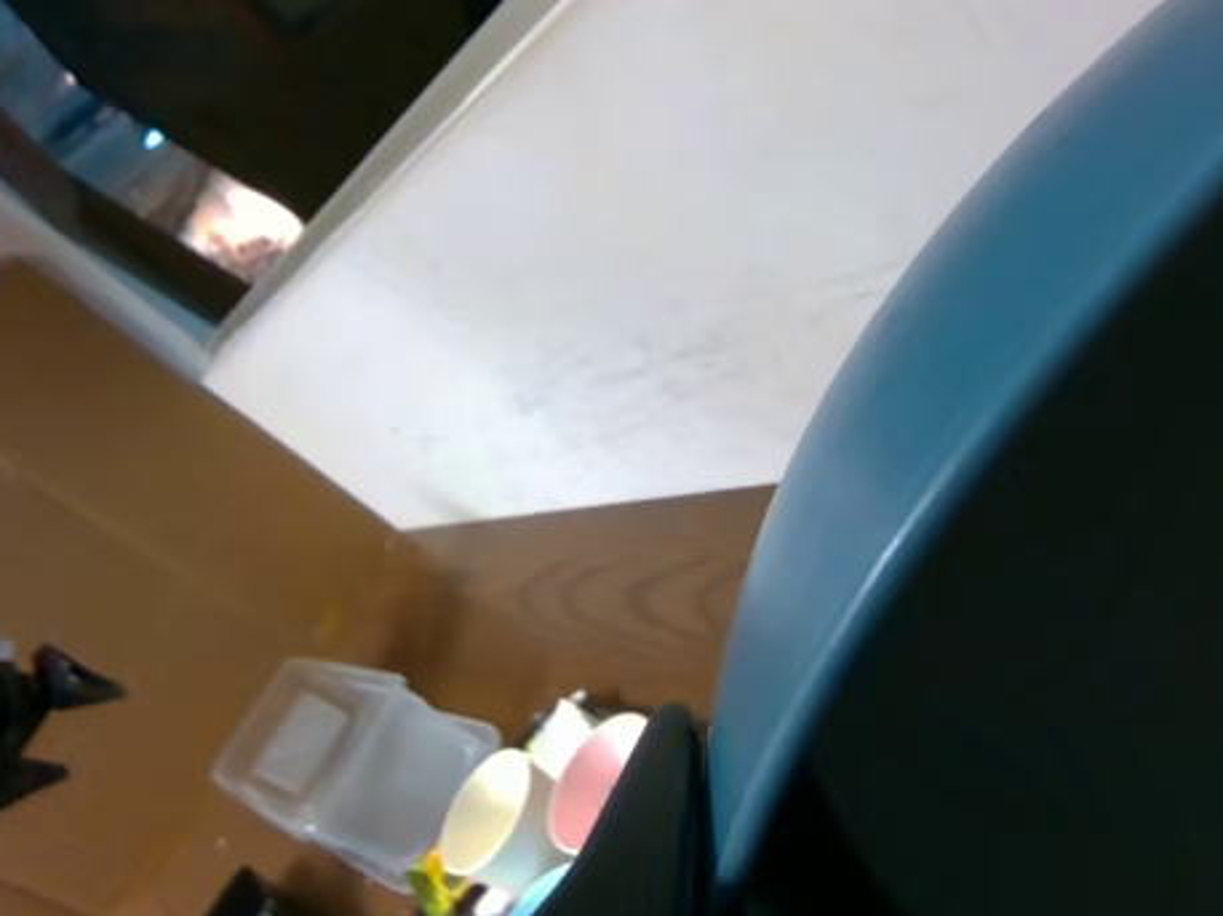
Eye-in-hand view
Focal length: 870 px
Q1. Set the gripper width for the white cup at (500,850): how wide is it? No need to be exact. Say it as you would aloud.
A1. Three inches.

